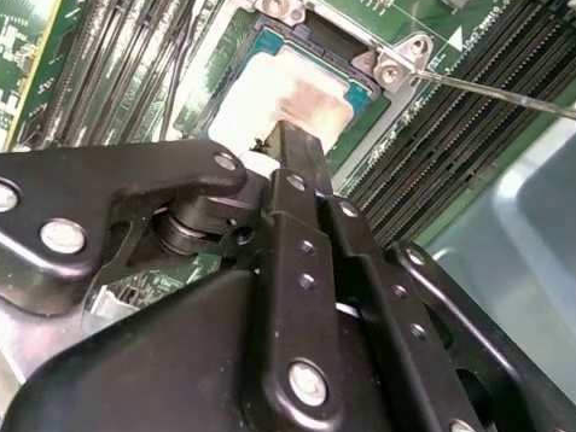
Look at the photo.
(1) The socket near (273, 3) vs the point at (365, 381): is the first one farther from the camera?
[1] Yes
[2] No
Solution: 1
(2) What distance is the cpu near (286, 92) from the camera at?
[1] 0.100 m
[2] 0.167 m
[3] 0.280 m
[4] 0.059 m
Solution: 2
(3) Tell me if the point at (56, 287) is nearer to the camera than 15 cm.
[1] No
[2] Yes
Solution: 2
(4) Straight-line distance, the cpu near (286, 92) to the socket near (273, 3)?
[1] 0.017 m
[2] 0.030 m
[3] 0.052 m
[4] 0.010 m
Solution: 2
